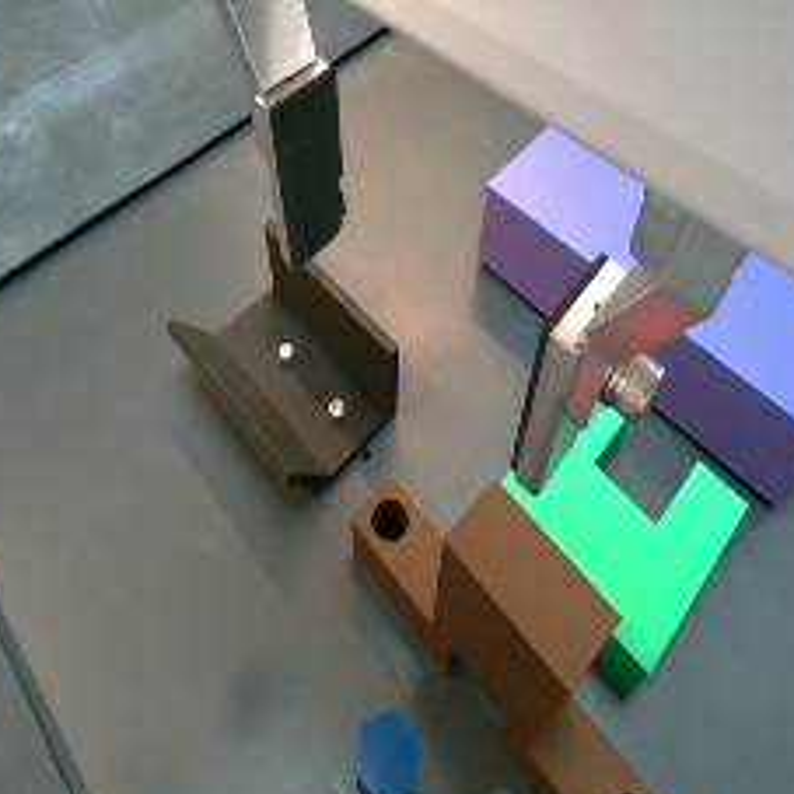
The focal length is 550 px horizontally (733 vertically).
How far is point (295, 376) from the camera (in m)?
0.360
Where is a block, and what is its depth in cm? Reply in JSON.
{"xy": [390, 750], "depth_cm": 19.1}
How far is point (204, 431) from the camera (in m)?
0.349
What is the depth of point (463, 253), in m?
0.419
